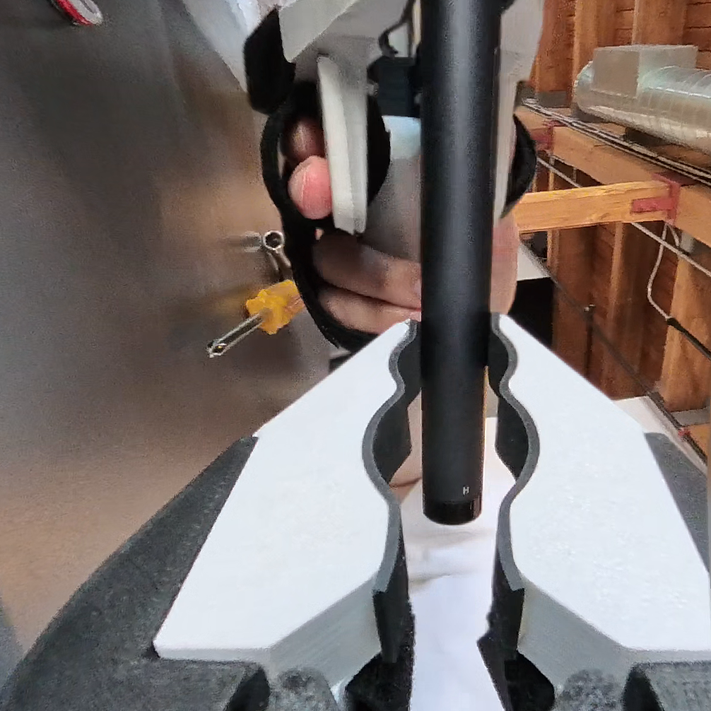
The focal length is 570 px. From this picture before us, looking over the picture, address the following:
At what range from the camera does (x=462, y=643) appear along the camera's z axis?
30.5 centimetres

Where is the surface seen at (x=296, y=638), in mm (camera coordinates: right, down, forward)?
(-6, 32, 66)

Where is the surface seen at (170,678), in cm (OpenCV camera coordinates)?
(-1.9, 3.5, 6.5)

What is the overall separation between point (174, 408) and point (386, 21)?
0.104 metres

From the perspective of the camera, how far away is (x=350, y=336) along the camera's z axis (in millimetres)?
225

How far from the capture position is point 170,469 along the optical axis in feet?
0.480

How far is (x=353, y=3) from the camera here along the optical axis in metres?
0.122

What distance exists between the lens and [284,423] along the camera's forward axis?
0.334 feet

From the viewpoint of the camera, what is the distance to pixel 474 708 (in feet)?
0.917

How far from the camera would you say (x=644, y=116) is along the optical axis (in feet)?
9.554

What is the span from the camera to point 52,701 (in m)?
0.065

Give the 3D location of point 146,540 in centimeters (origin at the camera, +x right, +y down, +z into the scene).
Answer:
(-2.7, 2.5, 8.3)

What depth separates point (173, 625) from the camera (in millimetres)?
71
